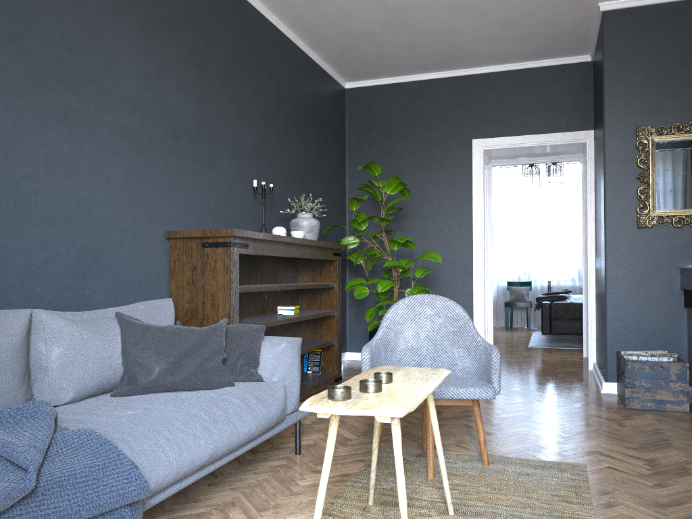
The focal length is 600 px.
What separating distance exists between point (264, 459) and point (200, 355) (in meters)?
0.72

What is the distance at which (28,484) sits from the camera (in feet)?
4.58

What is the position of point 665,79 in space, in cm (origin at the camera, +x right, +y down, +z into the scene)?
(240, -142, 450)

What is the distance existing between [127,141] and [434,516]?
2.37 meters

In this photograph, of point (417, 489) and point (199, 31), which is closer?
point (417, 489)

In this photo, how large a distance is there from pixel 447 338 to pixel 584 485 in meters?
0.91

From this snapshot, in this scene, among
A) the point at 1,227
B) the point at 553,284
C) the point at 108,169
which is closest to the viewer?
the point at 1,227

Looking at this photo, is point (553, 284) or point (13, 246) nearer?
point (13, 246)

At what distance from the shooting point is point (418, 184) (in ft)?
20.5

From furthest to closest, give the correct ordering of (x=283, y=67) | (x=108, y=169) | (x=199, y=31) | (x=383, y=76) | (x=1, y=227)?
1. (x=383, y=76)
2. (x=283, y=67)
3. (x=199, y=31)
4. (x=108, y=169)
5. (x=1, y=227)

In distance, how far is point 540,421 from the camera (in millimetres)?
3712

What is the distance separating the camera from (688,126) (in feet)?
14.5

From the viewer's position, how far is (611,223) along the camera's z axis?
4.61 metres

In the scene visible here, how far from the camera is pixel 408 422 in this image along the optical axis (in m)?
3.71

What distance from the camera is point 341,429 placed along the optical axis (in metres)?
3.54

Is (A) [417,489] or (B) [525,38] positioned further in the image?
(B) [525,38]

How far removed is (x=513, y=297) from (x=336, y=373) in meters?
5.77

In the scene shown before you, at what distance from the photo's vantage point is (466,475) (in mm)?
2705

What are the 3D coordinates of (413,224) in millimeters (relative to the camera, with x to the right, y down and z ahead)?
(711, -464, 6271)

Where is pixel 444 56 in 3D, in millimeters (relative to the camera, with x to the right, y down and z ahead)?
(940, -2032, 5726)

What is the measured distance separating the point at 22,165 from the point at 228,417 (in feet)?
4.54

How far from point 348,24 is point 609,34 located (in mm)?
2063

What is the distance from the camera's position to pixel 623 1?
15.0 ft
